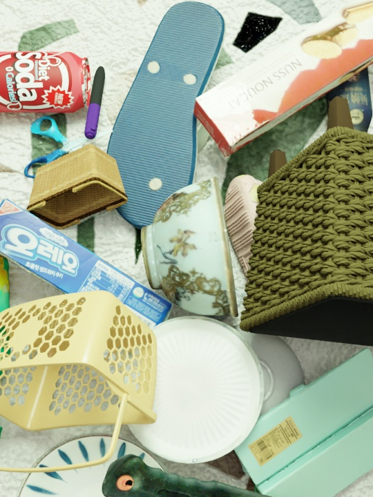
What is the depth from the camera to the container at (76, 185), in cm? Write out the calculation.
Edge pixels: (26, 208), (119, 171)
Actual size across the view ≈ 11.9 cm
Size in the image = √((119 − 26)² + (208 − 171)²) = 100 px
Focal length ≈ 630 px
Depth = focal length × actual size / size in the image = 630 × 11.9 / 100 = 75.0 cm
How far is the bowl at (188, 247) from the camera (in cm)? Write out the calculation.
Edge pixels: (192, 183), (210, 316)
Actual size across the view ≈ 15.1 cm
Size in the image = √((210 − 192)² + (316 − 183)²) = 134 px
Depth = focal length × actual size / size in the image = 630 × 15.1 / 134 = 71.0 cm
